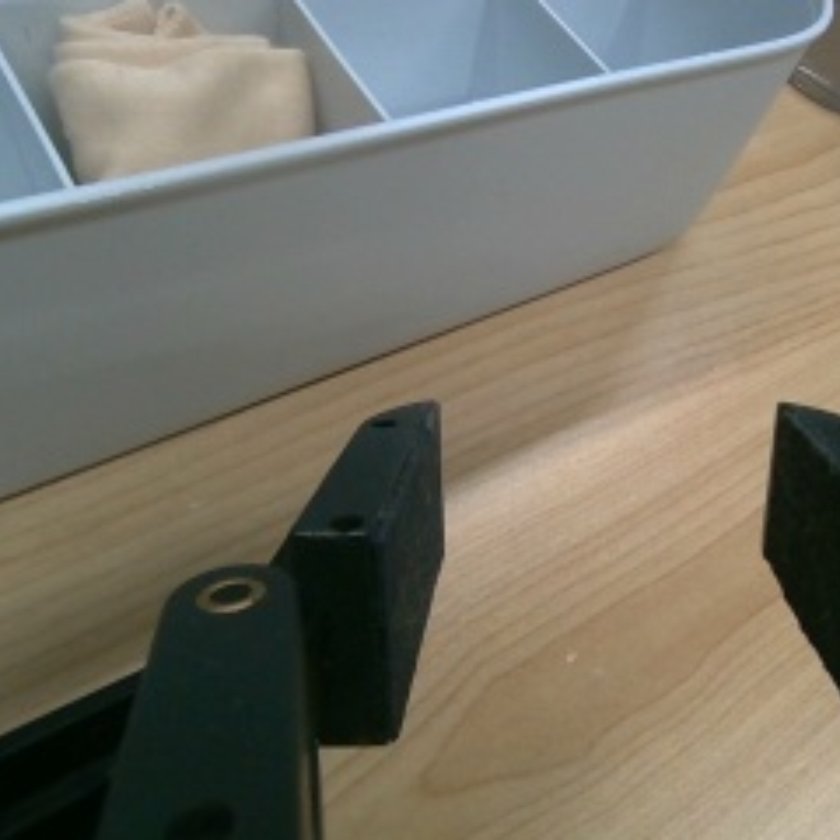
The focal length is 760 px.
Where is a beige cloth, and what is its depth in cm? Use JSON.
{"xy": [176, 96], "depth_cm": 15.6}
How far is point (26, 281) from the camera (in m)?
0.107
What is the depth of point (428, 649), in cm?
16.0
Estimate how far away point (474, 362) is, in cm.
20.2
